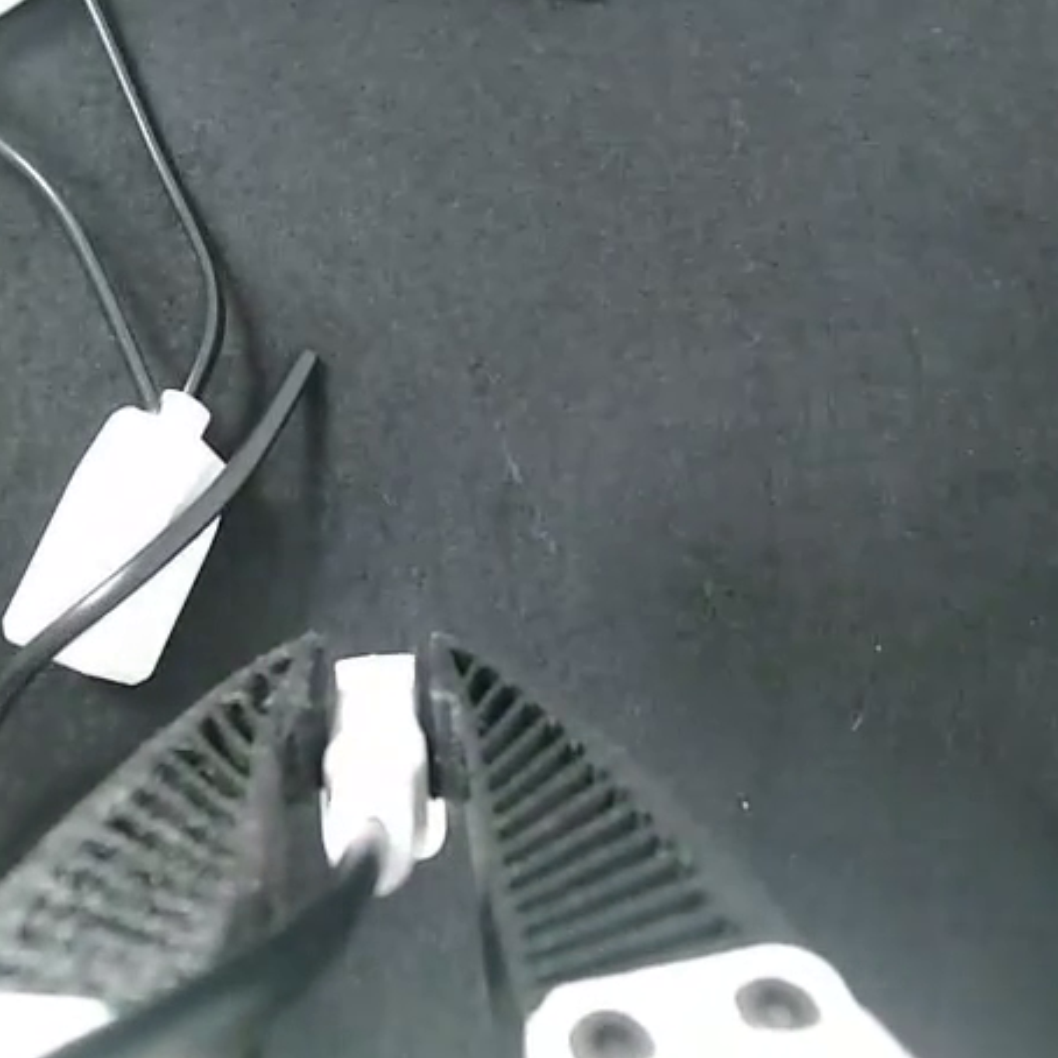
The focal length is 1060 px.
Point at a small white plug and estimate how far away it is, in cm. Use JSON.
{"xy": [374, 760], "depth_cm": 11.8}
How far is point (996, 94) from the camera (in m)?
0.236
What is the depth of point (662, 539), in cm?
21.8
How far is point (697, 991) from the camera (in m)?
0.078
